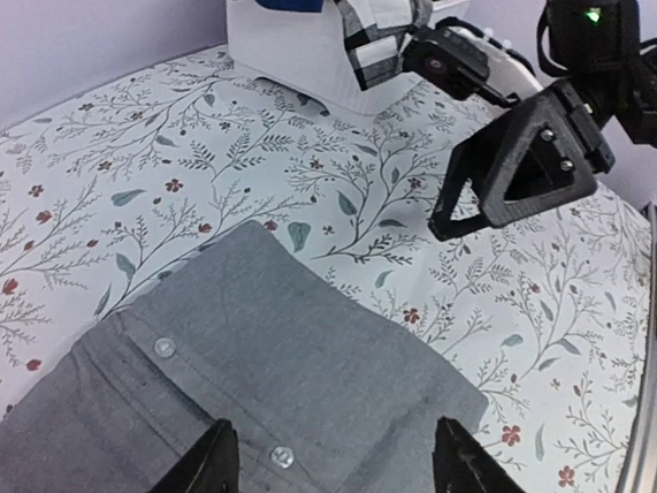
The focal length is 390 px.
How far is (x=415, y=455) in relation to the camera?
0.698ft

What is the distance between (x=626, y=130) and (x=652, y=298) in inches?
10.59

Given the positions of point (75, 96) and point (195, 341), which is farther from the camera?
point (75, 96)

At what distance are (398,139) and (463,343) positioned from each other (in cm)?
26.3

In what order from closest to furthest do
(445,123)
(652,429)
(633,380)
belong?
(652,429) < (633,380) < (445,123)

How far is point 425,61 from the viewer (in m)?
0.224

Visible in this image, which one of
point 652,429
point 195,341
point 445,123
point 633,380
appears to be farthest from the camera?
point 445,123

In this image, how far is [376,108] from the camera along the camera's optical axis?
429 millimetres

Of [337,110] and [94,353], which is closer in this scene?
[94,353]

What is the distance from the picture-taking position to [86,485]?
0.516 ft

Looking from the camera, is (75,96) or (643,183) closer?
(75,96)

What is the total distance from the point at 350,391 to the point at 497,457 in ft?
0.405

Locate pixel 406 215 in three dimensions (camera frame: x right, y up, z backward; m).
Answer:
(0.075, 0.029, -0.372)

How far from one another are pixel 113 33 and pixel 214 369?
45.6cm

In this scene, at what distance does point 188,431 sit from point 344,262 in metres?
0.185

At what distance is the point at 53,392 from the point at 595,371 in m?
0.427

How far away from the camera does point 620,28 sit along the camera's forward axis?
0.188 m

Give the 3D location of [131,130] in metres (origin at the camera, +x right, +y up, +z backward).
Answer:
(-0.214, 0.124, -0.377)

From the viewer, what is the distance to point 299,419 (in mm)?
204

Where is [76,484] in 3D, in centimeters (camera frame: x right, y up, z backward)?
(-13.7, -13.0, -15.6)

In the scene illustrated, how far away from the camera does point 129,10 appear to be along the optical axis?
1.332 ft

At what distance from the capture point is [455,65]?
0.214 metres

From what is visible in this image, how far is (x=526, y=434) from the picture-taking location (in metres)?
0.248
